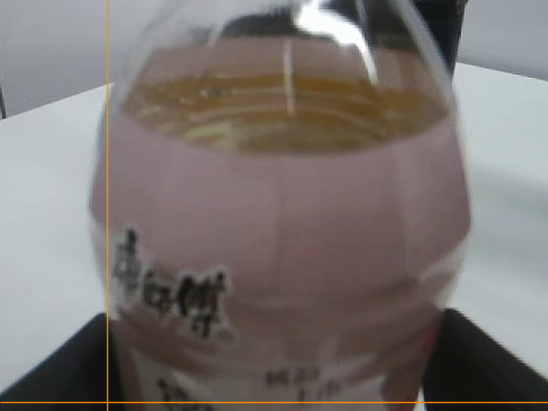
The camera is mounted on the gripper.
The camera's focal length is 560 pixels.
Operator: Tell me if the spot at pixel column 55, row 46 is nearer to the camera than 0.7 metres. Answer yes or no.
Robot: Yes.
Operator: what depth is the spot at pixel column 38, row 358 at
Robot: 0.248 metres.
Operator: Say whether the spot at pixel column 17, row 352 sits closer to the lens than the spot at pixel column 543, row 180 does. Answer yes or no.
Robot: Yes.
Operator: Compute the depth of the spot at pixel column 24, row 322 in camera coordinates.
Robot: 0.267 metres.
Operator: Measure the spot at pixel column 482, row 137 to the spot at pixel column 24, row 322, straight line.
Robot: 0.370 metres.
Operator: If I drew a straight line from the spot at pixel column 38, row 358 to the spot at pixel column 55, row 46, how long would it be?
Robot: 0.400 metres.
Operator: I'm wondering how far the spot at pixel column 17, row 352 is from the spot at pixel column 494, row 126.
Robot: 0.407 metres.
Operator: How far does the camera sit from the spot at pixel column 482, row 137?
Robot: 0.468 metres.
